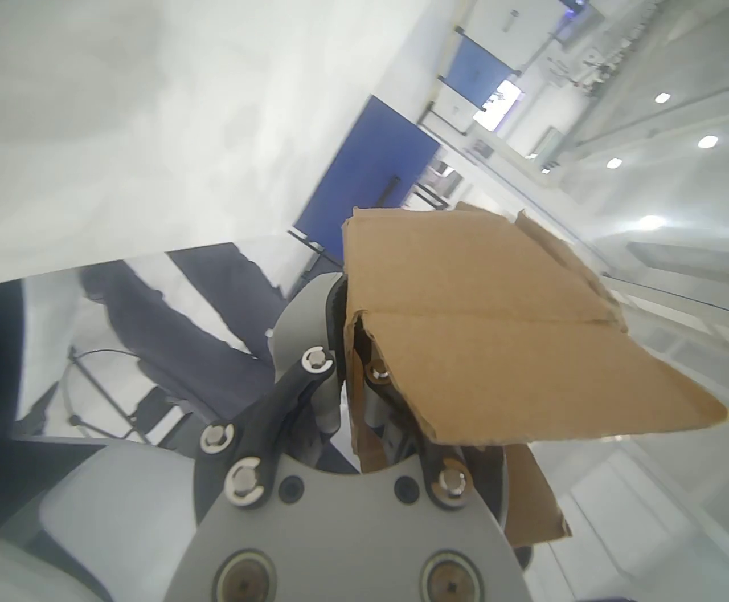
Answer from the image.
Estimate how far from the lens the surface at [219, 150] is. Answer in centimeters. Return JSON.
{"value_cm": 26.6}
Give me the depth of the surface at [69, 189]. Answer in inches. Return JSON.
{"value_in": 6.2}
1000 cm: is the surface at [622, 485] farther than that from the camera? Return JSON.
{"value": false}
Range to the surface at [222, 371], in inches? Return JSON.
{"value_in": 28.5}
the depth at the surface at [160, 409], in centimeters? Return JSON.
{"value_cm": 128.5}
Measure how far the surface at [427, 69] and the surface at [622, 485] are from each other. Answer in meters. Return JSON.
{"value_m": 8.665}
